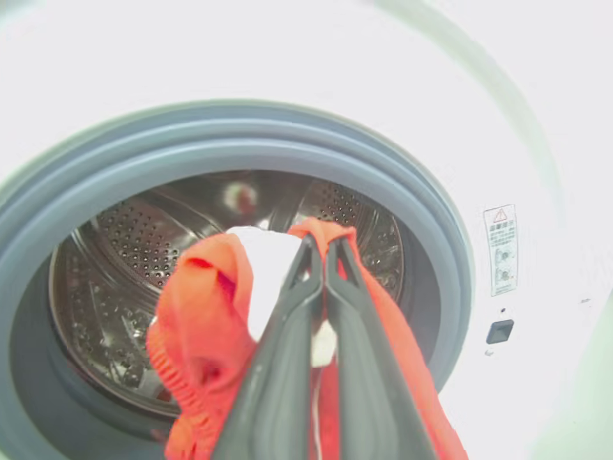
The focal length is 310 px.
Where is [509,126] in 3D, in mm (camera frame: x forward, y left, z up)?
(180, -124, 63)

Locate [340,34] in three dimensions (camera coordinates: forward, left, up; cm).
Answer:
(14.6, -1.6, 9.4)

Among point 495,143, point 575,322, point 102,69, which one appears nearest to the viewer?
point 102,69

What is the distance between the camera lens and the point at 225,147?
0.519 feet

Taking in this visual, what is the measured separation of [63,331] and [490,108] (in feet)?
1.21

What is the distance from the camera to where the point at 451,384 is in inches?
11.31

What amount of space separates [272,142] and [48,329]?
0.24 metres

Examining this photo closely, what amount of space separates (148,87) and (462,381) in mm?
335

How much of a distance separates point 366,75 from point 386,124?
28mm

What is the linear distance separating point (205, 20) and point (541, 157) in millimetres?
207

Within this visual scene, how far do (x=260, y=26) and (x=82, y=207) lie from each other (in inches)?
4.76

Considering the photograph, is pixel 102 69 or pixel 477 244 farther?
pixel 477 244

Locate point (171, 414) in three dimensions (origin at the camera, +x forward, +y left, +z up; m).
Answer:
(0.345, 0.143, -0.197)

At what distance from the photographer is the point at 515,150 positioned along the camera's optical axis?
19.0 centimetres

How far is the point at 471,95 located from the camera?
0.555 feet

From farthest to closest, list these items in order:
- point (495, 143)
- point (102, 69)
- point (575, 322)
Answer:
point (575, 322)
point (495, 143)
point (102, 69)

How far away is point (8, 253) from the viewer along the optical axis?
16.0 centimetres

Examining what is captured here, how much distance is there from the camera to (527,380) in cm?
27.8

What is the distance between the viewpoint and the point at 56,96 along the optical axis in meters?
0.14

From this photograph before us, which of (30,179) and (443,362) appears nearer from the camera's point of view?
(30,179)

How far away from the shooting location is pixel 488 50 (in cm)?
14.9

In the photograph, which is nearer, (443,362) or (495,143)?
(495,143)

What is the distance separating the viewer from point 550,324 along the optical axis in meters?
0.25
